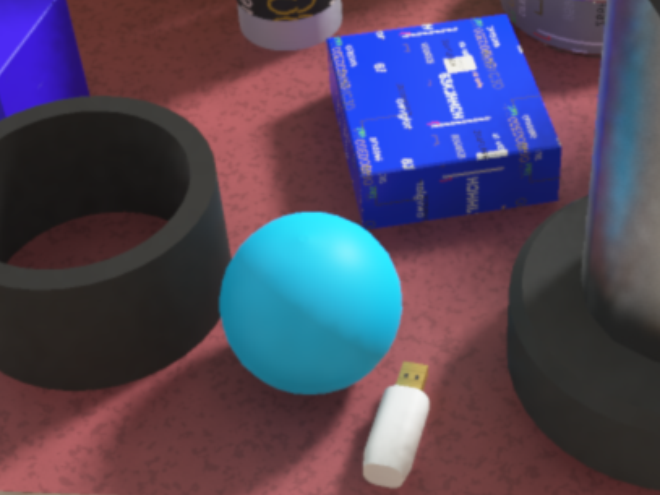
nearer to lens (the point at 235,242 / the point at 610,417) ... the point at 610,417
camera-to-ball at 310,304 distance ... 15.2 inches
nearer the camera, the point at 544,67 or the point at 409,398 ... the point at 409,398
the point at 391,411 depth estimate ... 15.8 inches
spatial distance the ball at 310,304 to the point at 235,242 ... 3.8 inches
the point at 320,234 z distance from camera ... 15.6 inches
the point at 634,455 distance from viewpoint ... 14.9 inches
